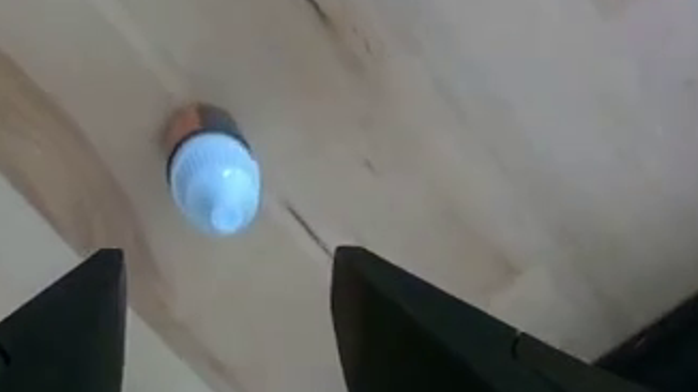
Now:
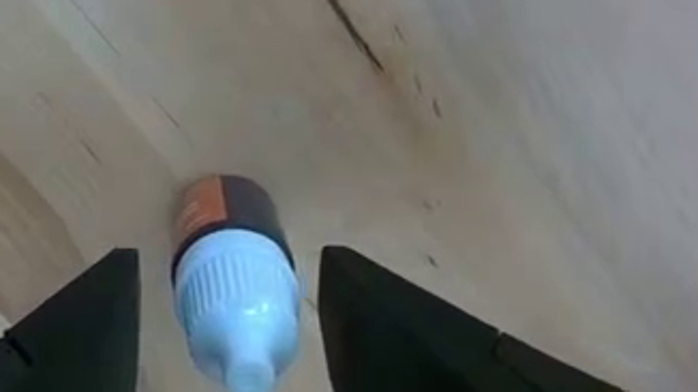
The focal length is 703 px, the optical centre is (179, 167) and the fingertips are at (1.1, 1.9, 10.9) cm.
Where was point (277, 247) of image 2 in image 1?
[242, 145]
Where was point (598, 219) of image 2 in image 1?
[492, 131]
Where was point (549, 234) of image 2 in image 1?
[457, 142]
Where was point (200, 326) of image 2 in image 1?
[190, 192]
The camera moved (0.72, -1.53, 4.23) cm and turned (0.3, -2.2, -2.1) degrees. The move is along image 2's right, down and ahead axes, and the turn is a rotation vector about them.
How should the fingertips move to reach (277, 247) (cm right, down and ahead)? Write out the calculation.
Match in image 1: (242, 145)
Lens distortion: small
Corrected for the turn = (242, 145) rotated by (-0.3, 2.2, 2.1) degrees = (270, 151)
Disparity in y = 151 - 247 = -96 px
Pixels from centre = 151 - 167 = -16 px
Depth = (focal length · move down - pixels from centre · move ahead) / disparity = (703 · (-1.53) - (-16) · 4.23) / (-96) = (-1075.59 - (-67.68)) / (-96) = -1007.91 / (-96) = 10.5 cm
Right of the camera = (x - centre x) · depth / focal length = (277 - 179) · 10.5 / 703 = 1.5 cm
Down from the camera = (y - centre y) · depth / focal length = (247 - 167) · 10.5 / 703 = 1.2 cm
From the fingertips = (right, down, depth) - fingertips = (1.5, 1.2, 10.5) - (1.1, 1.9, 10.9) = (0.4, -0.7, -0.4) cm
Is that point where the fingertips would close? yes
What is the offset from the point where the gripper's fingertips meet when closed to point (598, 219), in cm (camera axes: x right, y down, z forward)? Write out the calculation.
Match in image 1: (492, 131)
Lens distortion: small
Corrected for the turn = (492, 131) rotated by (-0.3, 2.2, 2.1) degrees = (526, 146)
Disparity in y = 146 - 219 = -73 px
Pixels from centre = 146 - 167 = -21 px
Depth = (focal length · move down - pixels from centre · move ahead) / disparity = (703 · (-1.53) - (-21) · 4.23) / (-73) = (-1075.59 - (-88.83)) / (-73) = -986.76 / (-73) = 13.5 cm
Right of the camera = (x - centre x) · depth / focal length = (598 - 179) · 13.5 / 703 = 8.0 cm
Down from the camera = (y - centre y) · depth / focal length = (219 - 167) · 13.5 / 703 = 1.0 cm
From the fingertips = (right, down, depth) - fingertips = (8.0, 1.0, 13.5) - (1.1, 1.9, 10.9) = (6.9, -0.9, 2.6) cm
Is that point where the fingertips would close? no
